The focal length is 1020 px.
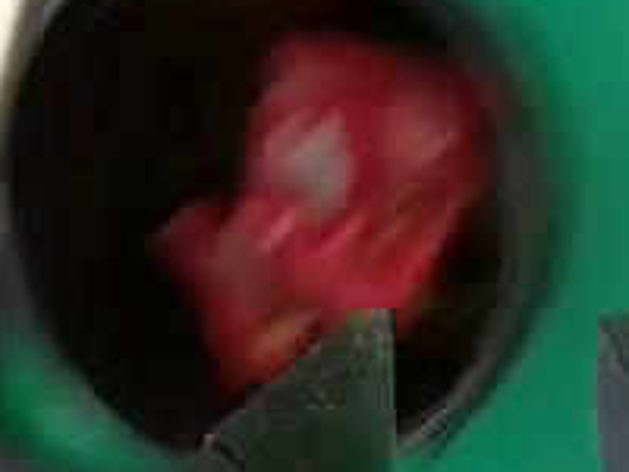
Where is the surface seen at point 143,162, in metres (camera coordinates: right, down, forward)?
(-0.053, -0.024, 0.325)

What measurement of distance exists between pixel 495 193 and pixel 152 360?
0.12m

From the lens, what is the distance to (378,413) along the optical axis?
0.281 ft

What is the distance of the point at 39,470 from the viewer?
0.40m

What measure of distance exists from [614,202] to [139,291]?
0.15m

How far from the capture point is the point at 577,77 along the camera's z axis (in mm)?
333

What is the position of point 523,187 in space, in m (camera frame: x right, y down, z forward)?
(0.048, -0.011, 0.229)

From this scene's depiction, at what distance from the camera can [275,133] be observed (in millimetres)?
348

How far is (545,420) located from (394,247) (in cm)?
8.2

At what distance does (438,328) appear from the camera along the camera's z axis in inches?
12.93

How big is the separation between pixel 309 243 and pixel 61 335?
0.274 ft

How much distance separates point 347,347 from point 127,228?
228 millimetres

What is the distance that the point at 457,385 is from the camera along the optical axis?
0.775ft

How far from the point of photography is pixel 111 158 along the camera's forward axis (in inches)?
12.26

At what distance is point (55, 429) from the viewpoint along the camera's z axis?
0.41 m

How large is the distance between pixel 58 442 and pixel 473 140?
20.3 cm

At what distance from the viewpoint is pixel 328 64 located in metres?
0.33

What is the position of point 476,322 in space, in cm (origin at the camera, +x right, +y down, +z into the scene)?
(5.3, 2.8, 32.9)
